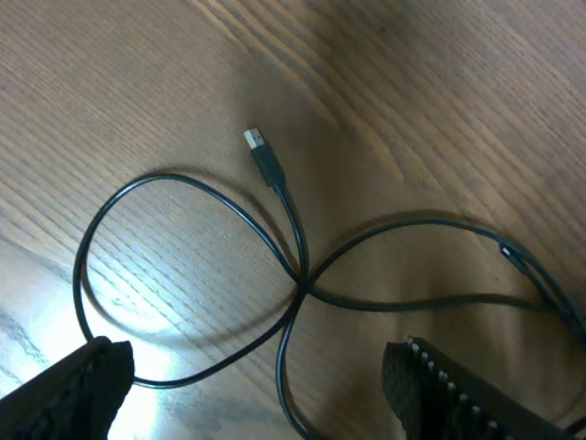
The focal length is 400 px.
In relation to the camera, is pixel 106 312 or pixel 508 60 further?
pixel 508 60

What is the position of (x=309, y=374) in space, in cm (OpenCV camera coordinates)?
(1.1, 10.9, 28.2)

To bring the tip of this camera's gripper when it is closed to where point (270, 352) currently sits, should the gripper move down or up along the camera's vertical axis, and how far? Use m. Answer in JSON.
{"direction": "down", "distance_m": 0.058}

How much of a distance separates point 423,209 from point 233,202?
0.447 feet

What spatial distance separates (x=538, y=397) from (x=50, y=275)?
0.369 metres

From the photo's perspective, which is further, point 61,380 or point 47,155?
point 47,155

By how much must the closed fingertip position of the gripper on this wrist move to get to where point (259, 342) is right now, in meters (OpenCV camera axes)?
(-0.015, 0.051, 0.178)

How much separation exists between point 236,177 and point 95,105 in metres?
0.101

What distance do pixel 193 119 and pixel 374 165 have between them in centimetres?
12.9

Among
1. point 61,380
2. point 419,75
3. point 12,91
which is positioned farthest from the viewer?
point 419,75

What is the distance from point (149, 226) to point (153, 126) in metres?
0.066

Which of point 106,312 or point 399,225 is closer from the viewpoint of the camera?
point 106,312

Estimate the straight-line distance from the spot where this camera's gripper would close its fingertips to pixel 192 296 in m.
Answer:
0.179

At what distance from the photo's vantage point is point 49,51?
0.780 feet

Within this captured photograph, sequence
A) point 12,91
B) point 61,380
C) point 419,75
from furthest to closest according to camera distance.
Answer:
point 419,75 > point 12,91 > point 61,380

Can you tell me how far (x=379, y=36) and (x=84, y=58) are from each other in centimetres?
19.8

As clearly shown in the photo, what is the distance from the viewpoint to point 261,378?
27.5 centimetres

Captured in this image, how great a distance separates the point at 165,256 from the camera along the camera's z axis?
0.258 meters

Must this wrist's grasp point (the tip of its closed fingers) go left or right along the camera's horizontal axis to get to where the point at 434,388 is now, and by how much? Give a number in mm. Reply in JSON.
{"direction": "right", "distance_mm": 37}

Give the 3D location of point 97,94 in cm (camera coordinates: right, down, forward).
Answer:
(-12.6, -8.1, 24.5)

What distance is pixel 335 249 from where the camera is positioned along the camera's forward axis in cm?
28.2

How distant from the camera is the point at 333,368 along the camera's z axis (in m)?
0.285

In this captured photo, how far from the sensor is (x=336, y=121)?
0.912ft

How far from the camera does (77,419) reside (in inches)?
2.96

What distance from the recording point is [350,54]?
0.912 feet

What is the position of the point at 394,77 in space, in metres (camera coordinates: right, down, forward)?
(0.071, -0.100, 0.285)

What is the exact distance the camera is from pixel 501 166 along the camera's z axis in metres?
0.305
